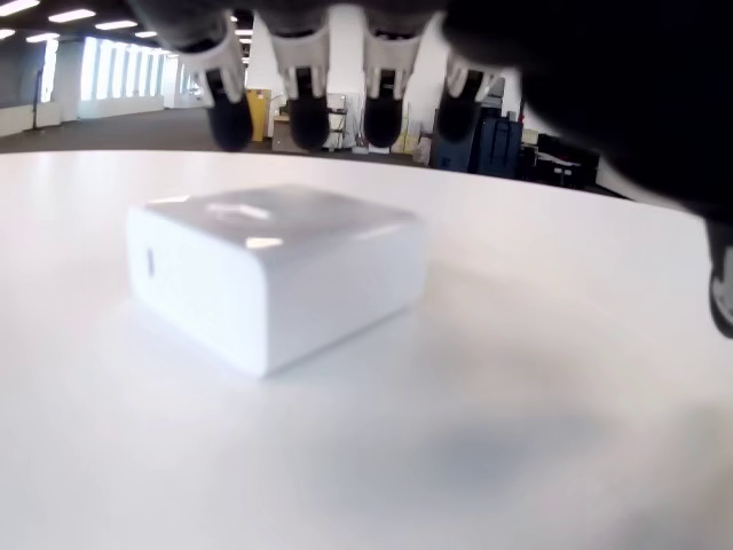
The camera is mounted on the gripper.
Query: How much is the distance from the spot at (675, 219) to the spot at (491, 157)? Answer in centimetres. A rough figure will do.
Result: Going straight from the spot at (675, 219) to the spot at (491, 157) covers 437 cm.
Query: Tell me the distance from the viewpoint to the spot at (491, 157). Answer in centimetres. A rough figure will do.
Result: From where the picture was taken, the spot at (491, 157) is about 454 cm away.
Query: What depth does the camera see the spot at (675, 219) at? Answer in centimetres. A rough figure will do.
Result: The spot at (675, 219) sits 42 cm from the camera.
